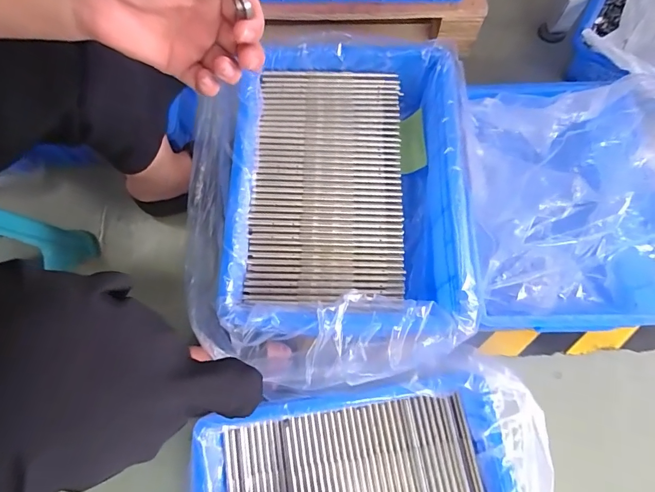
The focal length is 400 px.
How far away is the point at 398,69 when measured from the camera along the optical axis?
0.599 metres

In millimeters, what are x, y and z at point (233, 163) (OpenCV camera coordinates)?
(-128, -113, 541)

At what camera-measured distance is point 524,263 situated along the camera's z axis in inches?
24.80

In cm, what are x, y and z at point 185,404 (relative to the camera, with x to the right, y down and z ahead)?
(-10.6, 11.8, 29.6)

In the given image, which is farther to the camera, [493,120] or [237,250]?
[493,120]

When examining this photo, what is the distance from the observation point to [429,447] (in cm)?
57.8

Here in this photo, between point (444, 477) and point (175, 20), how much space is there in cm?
63.6

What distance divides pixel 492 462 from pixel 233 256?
1.409ft

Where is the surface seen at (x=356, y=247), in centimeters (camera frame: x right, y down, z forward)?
(4.0, 0.2, 54.9)

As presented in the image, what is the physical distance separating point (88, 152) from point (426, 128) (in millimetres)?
621

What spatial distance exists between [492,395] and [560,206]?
0.975 ft

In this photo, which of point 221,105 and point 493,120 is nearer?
point 221,105

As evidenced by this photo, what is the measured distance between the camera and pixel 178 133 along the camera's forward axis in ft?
2.406

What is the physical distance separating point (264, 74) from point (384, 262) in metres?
0.348

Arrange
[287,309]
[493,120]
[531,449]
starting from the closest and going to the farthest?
1. [287,309]
2. [531,449]
3. [493,120]

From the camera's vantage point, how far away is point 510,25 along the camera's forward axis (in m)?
0.856

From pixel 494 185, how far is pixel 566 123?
0.146 meters

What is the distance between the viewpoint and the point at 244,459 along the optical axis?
1.893 ft

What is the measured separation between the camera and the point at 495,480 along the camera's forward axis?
20.39 inches

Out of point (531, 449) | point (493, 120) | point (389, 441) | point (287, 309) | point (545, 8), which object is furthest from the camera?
point (545, 8)

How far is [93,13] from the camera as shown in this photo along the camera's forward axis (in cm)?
25.6

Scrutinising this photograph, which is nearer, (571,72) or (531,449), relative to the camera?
(531,449)

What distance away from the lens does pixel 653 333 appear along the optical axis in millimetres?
658
